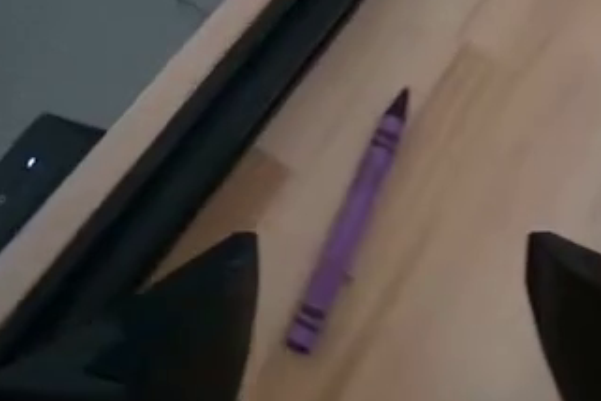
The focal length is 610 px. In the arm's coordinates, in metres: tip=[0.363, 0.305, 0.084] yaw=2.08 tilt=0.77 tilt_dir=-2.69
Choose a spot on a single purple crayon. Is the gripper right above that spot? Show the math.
Single purple crayon: at (351, 218)
Where the gripper would land: (374, 324)
Gap right in the image ≈ -0.007 m
Gap up in the image ≈ 0.030 m
Image right, in the arm's axes = (cos(yaw), sin(yaw)) = (cos(2.08), sin(2.08)) = (-0.487, 0.873)
Image up, in the arm's axes = (-sin(yaw), cos(yaw)) = (-0.873, -0.487)
Move = gap right * image right + gap up * image up = -0.007 * (-0.487, 0.873) + 0.030 * (-0.873, -0.487) = (-0.023, -0.021) m
Target = tip + move = (0.363, 0.305) + (-0.023, -0.021) = (0.340, 0.284) m
Distance to move = sqrt((-0.023)^2 + (-0.021)^2) = 0.031 m
Lined up (within 0.02 m)? 0.031 >= 0.02, so no
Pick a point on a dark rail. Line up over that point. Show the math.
Dark rail: at (309, 59)
Where the gripper would land: (374, 324)
Gap right in the image ≈ -0.021 m
Gap up in the image ≈ 0.084 m
Image right, in the arm's axes = (cos(yaw), sin(yaw)) = (cos(2.08), sin(2.08)) = (-0.487, 0.873)
Image up, in the arm's axes = (-sin(yaw), cos(yaw)) = (-0.873, -0.487)
Move = gap right * image right + gap up * image up = -0.021 * (-0.487, 0.873) + 0.084 * (-0.873, -0.487) = (-0.063, -0.059) m
Target = tip + move = (0.363, 0.305) + (-0.063, -0.059) = (0.300, 0.246) m
Distance to move = sqrt((-0.063)^2 + (-0.059)^2) = 0.086 m
Lined up already (within 0.02 m)? 0.086 >= 0.02, so no
